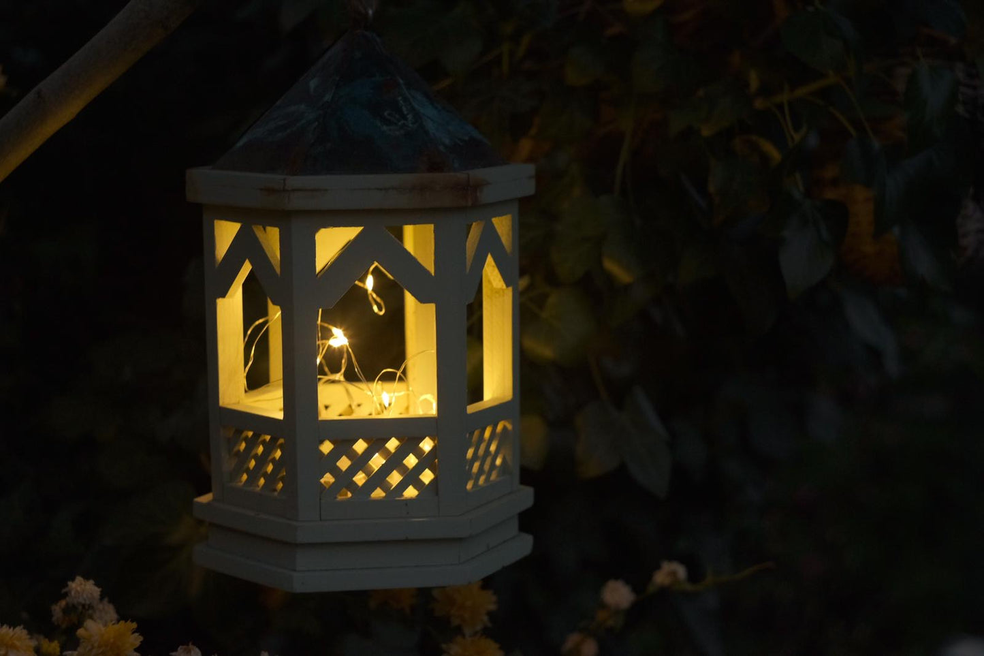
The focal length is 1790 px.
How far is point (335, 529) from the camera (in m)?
0.943
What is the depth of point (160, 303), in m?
1.369
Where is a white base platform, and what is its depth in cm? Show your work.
Position in the image: (362, 549)
Edge pixels: (194, 552), (530, 543)
Span in pixels = sqrt((530 - 194)^2 + (552 - 543)^2) = 336 px
True span ≈ 18.0 cm
Distance = focal length * true span / span in pixels = 1790 * 18.0 / 336 = 95.9 cm
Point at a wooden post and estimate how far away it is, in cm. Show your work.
Position in the image: (301, 368)
Edge pixels: (295, 221), (304, 519)
Span in pixels = sqrt((304 - 295)^2 + (519 - 221)^2) = 298 px
True span ≈ 15.6 cm
Distance = focal length * true span / span in pixels = 1790 * 15.6 / 298 = 93.7 cm
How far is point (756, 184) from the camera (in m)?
1.141
